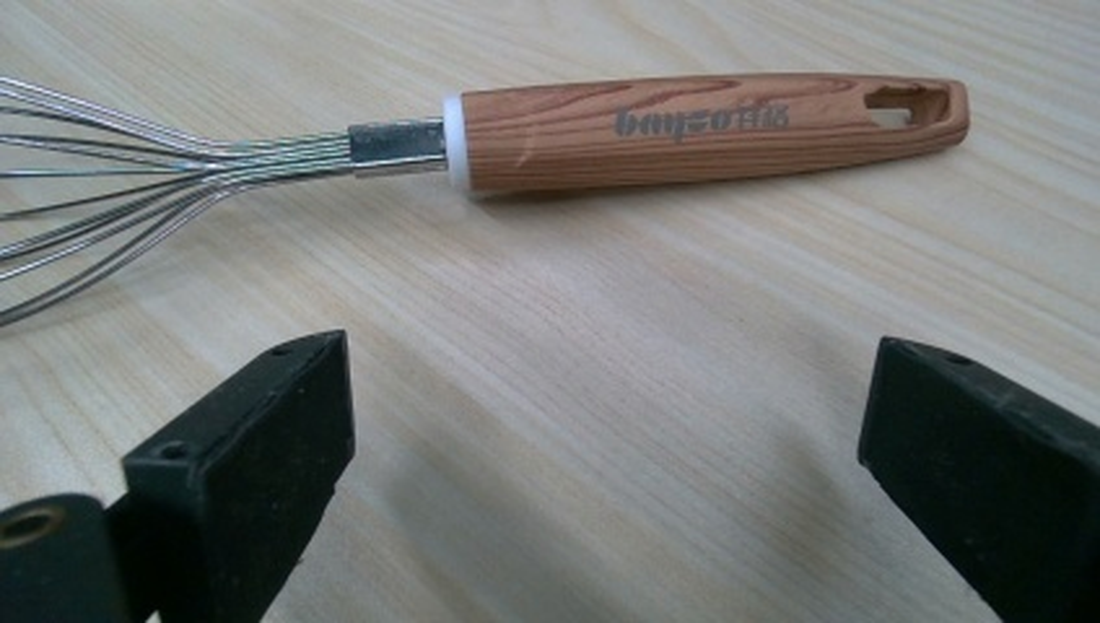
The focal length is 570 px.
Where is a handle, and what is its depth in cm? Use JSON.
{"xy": [662, 131], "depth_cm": 12.0}
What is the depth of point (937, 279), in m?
0.122
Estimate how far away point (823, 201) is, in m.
0.134
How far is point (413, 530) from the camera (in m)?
0.102
